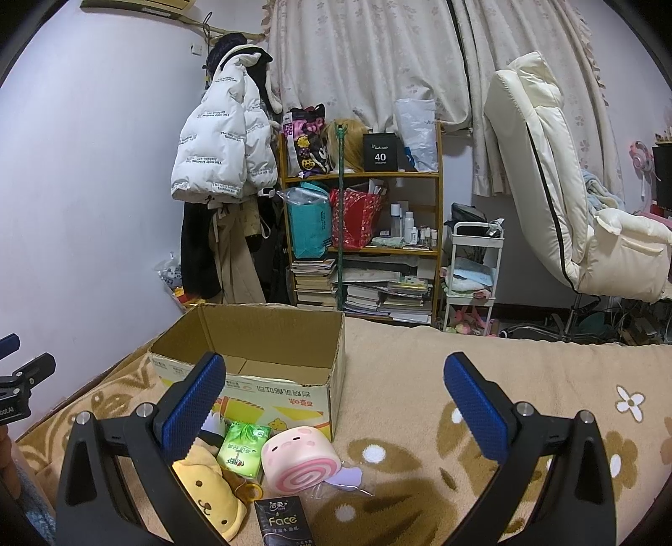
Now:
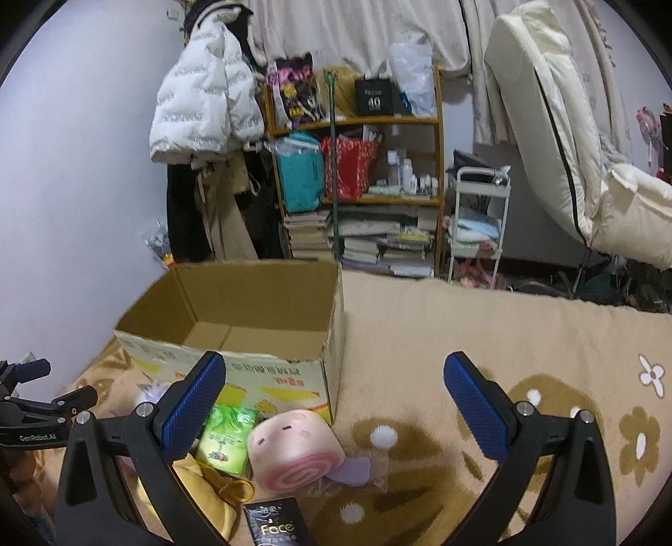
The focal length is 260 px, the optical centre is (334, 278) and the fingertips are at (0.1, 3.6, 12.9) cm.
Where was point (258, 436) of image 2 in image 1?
[272, 445]
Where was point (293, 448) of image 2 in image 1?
[301, 453]
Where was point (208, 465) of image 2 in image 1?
[226, 468]
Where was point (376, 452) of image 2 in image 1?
[367, 465]
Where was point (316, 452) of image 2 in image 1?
[319, 457]
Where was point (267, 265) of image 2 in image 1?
[280, 309]
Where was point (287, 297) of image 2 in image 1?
[298, 338]
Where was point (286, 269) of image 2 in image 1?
[296, 314]
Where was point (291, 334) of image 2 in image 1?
[299, 368]
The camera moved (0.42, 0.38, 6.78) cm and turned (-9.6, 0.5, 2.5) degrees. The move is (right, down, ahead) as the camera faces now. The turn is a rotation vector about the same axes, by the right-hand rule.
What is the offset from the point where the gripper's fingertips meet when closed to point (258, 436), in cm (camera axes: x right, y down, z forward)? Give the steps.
Same point in image 1: (272, 445)
Lens distortion: too large to triangulate
Depth by eye ≈ 18.4 cm
Right of the camera ≈ -6.5 cm
Down from the camera ≈ 13.4 cm
From the fingertips = (right, down, depth) - fingertips = (-6.5, 13.4, 18.4) - (0.1, 3.6, 12.9) = (-6.6, 9.8, 5.5) cm
Between the fingers? no
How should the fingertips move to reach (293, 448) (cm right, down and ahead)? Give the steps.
Same point in image 1: (301, 453)
Lens distortion: too large to triangulate
Depth by eye ≈ 16.7 cm
Right of the camera ≈ -3.2 cm
Down from the camera ≈ 13.0 cm
From the fingertips = (right, down, depth) - fingertips = (-3.2, 13.0, 16.7) - (0.1, 3.6, 12.9) = (-3.3, 9.4, 3.8) cm
Between the fingers? no
